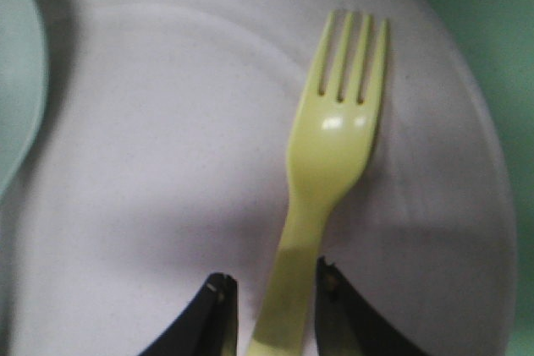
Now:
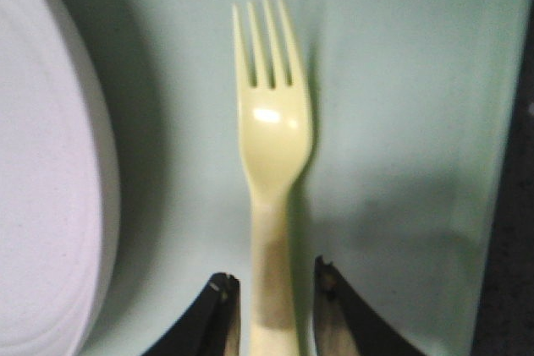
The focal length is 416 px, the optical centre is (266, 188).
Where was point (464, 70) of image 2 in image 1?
out of view
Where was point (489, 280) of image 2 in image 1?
out of view
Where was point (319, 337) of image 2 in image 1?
on the gripper
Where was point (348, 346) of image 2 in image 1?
on the gripper
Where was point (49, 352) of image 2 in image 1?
out of view
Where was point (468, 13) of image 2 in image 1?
out of view
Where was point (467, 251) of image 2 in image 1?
out of view
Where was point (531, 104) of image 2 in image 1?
out of view
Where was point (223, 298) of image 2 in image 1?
on the gripper
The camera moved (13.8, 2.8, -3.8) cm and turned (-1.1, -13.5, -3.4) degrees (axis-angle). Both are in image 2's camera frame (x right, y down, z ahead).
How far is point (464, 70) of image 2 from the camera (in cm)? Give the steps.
In image 1: out of view, so can't triangulate
Depth ≈ 11.7 cm
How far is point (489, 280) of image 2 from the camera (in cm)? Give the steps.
In image 1: out of view, so can't triangulate
Depth ≈ 12.5 cm
